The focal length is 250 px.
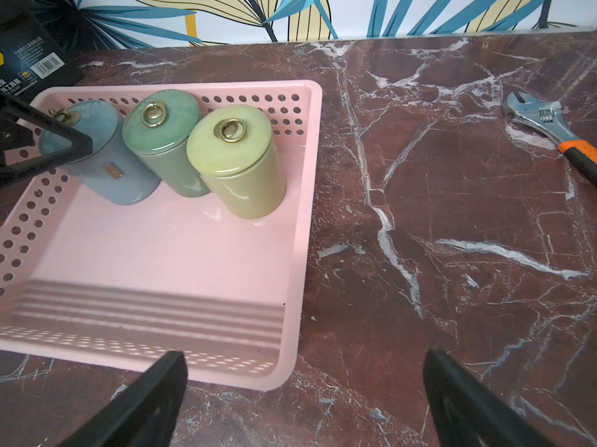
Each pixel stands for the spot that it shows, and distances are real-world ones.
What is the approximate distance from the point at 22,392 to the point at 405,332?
37.0 cm

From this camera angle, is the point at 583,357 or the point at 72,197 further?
the point at 72,197

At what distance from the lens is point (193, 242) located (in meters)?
0.29

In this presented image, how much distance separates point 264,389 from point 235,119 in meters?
0.19

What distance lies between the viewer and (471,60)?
1.171 feet

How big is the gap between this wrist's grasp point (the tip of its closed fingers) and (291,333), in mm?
69

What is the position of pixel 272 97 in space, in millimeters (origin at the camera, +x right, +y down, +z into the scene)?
(-29, -128, 272)

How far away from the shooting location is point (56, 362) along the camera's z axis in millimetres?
258

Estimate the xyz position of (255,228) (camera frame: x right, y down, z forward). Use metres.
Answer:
(-0.049, 0.005, 0.286)

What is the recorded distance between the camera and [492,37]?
371 mm

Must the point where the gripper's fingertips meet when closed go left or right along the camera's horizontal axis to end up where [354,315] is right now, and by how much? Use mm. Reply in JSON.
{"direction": "right", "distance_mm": 51}

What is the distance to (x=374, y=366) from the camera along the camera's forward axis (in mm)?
221

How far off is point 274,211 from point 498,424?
25.0cm

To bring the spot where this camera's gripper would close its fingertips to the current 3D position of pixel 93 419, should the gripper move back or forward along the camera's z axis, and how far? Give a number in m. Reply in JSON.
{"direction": "back", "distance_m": 0.031}

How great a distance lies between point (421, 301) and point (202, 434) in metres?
0.22

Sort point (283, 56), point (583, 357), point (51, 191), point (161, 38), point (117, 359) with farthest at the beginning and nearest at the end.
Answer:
1. point (161, 38)
2. point (283, 56)
3. point (51, 191)
4. point (583, 357)
5. point (117, 359)

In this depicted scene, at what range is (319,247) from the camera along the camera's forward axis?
0.27 m

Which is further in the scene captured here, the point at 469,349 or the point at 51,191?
the point at 51,191

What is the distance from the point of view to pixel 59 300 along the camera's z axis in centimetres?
28.2

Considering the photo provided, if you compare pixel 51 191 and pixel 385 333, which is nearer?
pixel 385 333

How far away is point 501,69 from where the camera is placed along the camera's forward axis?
343 millimetres

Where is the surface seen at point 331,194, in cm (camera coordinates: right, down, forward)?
(3.8, -3.2, 29.5)

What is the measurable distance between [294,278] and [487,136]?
29.8 centimetres

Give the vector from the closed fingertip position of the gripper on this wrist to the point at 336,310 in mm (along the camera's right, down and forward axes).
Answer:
(35, 28, 147)

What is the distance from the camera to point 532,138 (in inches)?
11.54

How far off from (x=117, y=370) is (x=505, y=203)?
425mm

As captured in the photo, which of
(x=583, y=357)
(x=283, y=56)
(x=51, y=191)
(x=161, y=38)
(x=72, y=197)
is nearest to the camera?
(x=583, y=357)
